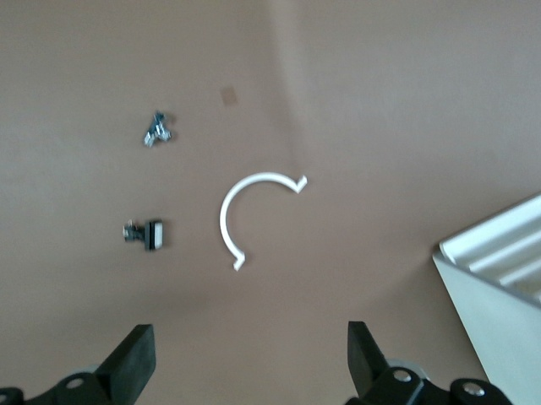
Operator: Now find how far the surface at (110, 146) is from the surface at (471, 15).
A: 1143 millimeters
B: 1983 millimeters
C: 658 millimeters
D: 3443 millimeters
Robot: C
Operator: What's the straight distance from the surface at (161, 352) over to the surface at (74, 290)?
A: 106 millimeters
B: 190 millimeters
Robot: B
Operator: Compute the norm of the vector from the surface at (487, 27) to the surface at (83, 325).
A: 888 millimeters
B: 1920 millimeters
Robot: A
